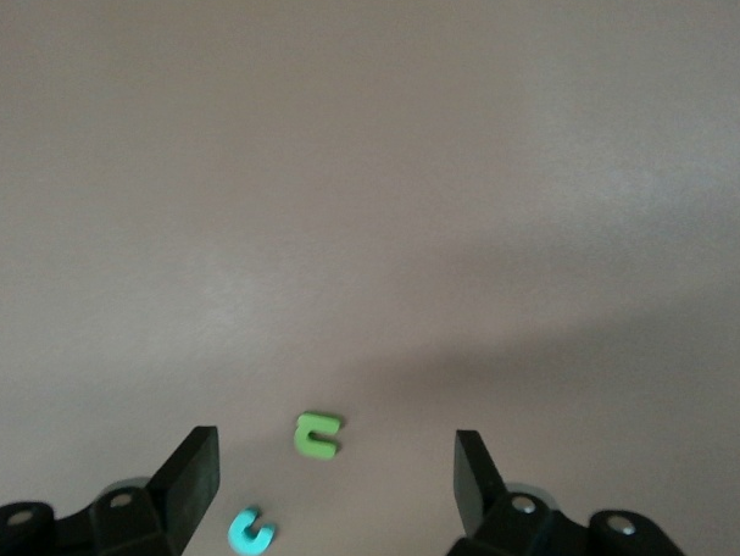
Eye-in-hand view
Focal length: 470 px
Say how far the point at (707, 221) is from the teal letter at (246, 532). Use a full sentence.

The 3D distance between the point at (707, 221) and the teal letter at (246, 532) comes to 327 mm.

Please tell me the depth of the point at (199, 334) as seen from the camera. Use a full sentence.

Looking through the camera, the point at (199, 334) is about 292 mm away.

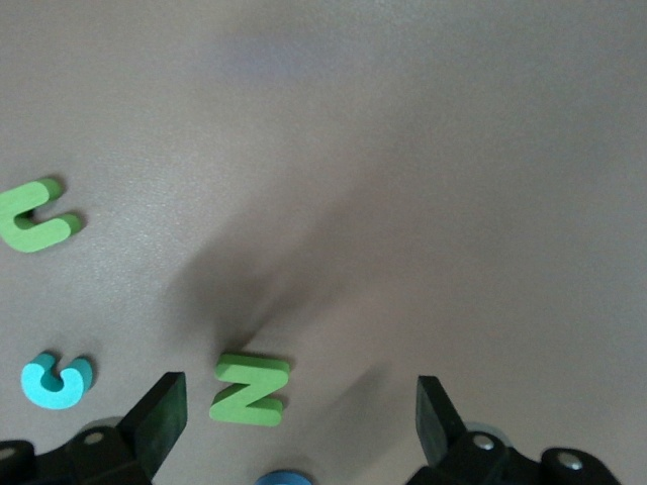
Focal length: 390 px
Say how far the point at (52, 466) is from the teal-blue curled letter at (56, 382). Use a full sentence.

The 3D distance between the point at (52, 466) and the teal-blue curled letter at (56, 382) comes to 75 mm.

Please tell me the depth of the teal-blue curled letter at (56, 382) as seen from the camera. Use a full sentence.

Looking through the camera, the teal-blue curled letter at (56, 382) is about 167 mm away.

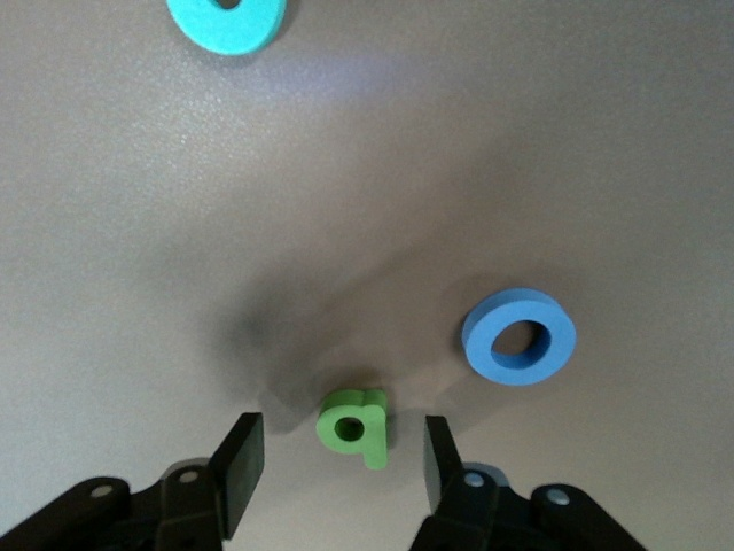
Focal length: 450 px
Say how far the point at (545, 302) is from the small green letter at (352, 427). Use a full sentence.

The 3D distance between the point at (545, 302) and the small green letter at (352, 427) comes to 81 mm.

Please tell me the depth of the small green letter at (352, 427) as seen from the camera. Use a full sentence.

Looking through the camera, the small green letter at (352, 427) is about 161 mm away.

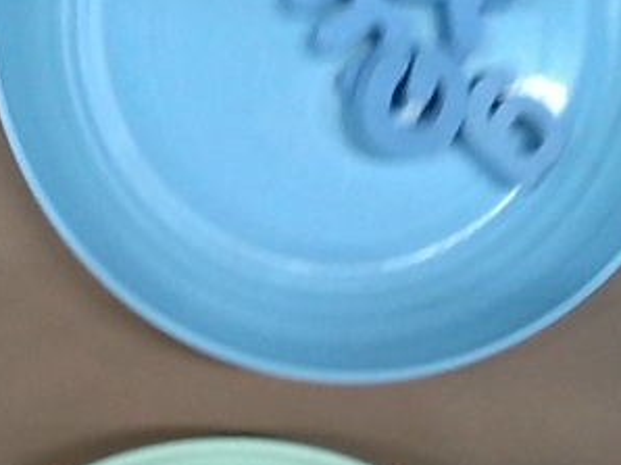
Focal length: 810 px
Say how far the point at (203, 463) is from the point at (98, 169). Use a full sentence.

The 3D distance between the point at (203, 463) and the point at (98, 169) comes to 86 mm.

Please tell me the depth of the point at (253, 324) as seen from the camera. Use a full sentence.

Looking through the camera, the point at (253, 324) is about 212 mm away.

